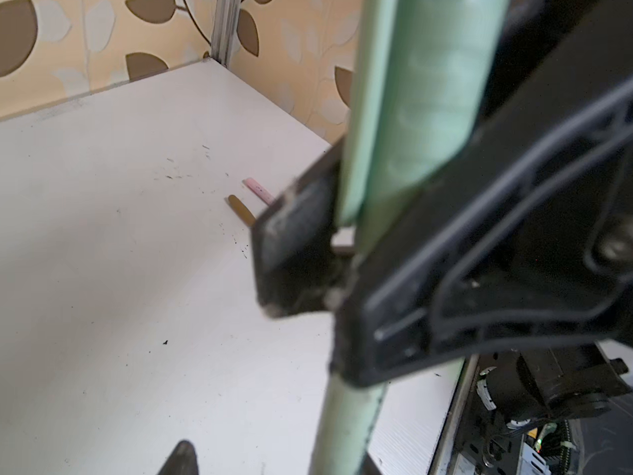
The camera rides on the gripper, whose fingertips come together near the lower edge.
The gap between the jaw tips and the pale green pen near [433, 14] is about 0.099 metres.
